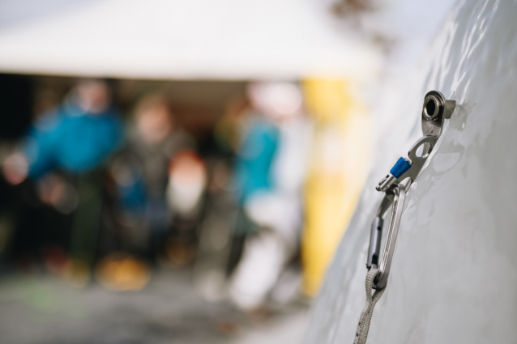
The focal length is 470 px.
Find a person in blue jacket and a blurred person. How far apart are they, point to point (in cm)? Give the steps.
Person in blue jacket: at (74, 159), depth ≈ 387.1 cm
Blurred person: at (270, 188), depth ≈ 358.9 cm
Difference across the image ≈ 161.5 cm
Depth difference = 387.1 − 358.9 = 28.2 cm
Total distance = √(difference across the image² + depth difference²) = √(161.5² + 28.2²) = 163.9 cm
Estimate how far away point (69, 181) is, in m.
4.103
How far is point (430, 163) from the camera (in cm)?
122.0
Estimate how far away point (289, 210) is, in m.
3.640
